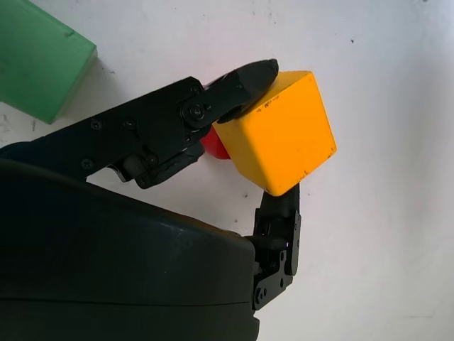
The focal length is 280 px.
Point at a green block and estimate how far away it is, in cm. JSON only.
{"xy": [39, 60], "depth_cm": 13.1}
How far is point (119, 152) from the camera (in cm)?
7.7
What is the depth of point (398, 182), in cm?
34.8
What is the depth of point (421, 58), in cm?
29.7
